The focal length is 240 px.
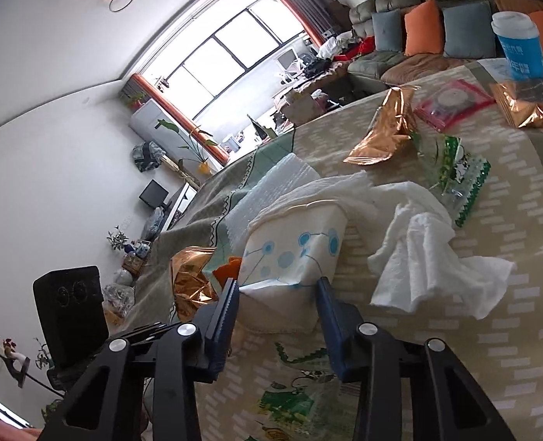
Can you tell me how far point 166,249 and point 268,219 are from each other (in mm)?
312

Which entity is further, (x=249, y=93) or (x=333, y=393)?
(x=249, y=93)

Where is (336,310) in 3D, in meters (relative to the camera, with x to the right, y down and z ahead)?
(0.025, 0.036, 0.087)

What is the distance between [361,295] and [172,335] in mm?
105

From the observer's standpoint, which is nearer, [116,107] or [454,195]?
[454,195]

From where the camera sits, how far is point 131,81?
2.83 meters

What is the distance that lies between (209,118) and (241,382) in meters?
5.01

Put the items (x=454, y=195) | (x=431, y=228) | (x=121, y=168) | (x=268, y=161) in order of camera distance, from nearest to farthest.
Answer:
1. (x=431, y=228)
2. (x=454, y=195)
3. (x=268, y=161)
4. (x=121, y=168)

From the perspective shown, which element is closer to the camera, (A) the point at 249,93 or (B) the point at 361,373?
(B) the point at 361,373

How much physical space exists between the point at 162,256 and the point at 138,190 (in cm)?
264.7

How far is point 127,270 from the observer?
183.7cm

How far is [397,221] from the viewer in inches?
4.28

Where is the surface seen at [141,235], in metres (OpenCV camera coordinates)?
(-1.405, 0.156, 2.300)

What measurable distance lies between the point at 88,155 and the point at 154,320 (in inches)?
112.10

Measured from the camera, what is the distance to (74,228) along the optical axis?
64.47 inches

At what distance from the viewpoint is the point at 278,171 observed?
0.25 metres

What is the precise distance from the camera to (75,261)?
150.2 centimetres

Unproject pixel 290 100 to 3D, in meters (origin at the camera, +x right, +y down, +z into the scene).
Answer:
(0.136, -0.900, 1.628)

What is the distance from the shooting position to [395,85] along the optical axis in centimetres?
110.7

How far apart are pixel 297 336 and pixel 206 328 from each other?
0.08m

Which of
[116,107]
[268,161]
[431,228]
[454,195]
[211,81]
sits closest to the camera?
[431,228]

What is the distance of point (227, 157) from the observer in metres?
3.76

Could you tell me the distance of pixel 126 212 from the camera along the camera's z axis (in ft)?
7.49
